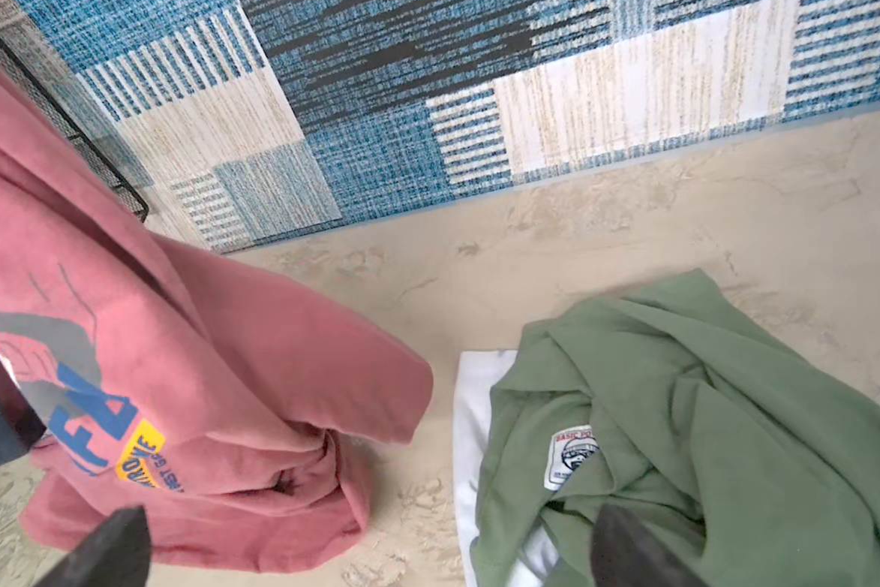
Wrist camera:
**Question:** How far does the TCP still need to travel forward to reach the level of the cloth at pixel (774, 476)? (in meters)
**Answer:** Approximately 0.085 meters

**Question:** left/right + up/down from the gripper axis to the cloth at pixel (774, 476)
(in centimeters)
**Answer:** Right 17.0 centimeters and down 8.4 centimeters

